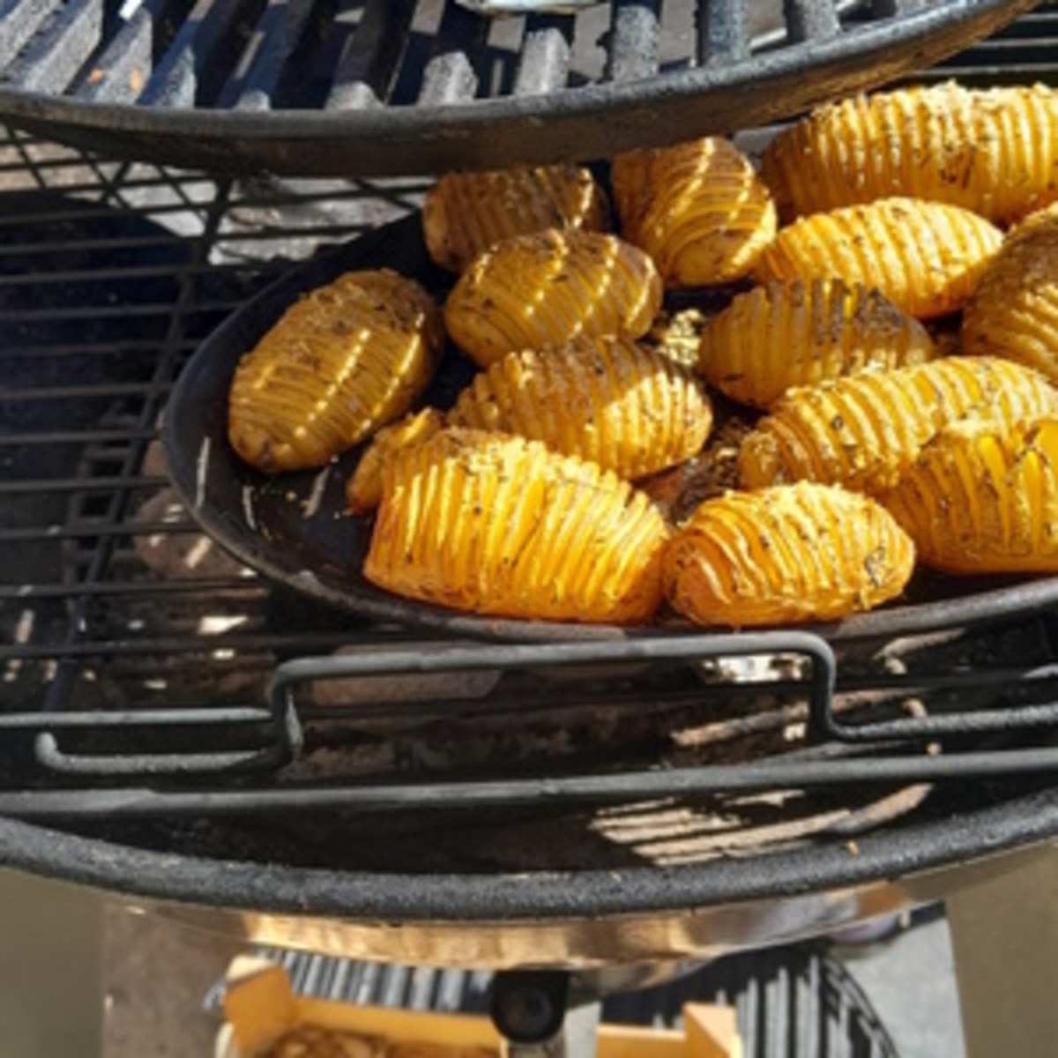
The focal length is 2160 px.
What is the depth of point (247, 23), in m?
0.640
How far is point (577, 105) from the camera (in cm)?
58.1
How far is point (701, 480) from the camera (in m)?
0.750
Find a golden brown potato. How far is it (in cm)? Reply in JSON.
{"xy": [514, 532], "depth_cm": 67.5}
